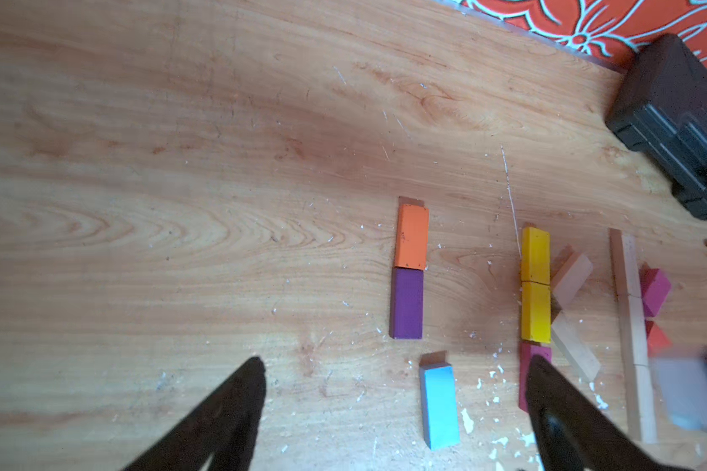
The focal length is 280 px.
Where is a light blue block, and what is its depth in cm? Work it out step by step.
Location: (439, 404)
Opposite edges: (421, 408), (456, 404)
Size in pixels = sqrt((456 - 421)^2 + (408 - 404)^2) = 35 px
Physical size ≈ 3.3 cm
Depth = focal length * physical size / size in pixels = 280 * 3.3 / 35 = 26.4 cm
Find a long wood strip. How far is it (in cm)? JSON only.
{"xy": [632, 315], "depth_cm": 35.6}
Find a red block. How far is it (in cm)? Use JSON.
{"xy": [655, 338], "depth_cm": 35.9}
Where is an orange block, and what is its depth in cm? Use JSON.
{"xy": [411, 236], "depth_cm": 28.5}
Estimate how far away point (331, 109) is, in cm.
30.4
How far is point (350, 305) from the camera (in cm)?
26.4
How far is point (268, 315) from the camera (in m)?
0.241
